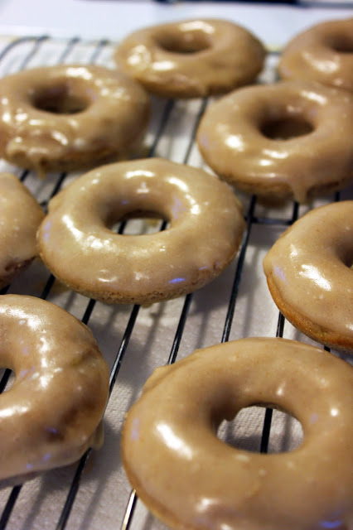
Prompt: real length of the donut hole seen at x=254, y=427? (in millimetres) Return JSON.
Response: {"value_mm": 28}

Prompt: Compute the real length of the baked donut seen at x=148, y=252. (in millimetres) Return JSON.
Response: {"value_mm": 75}

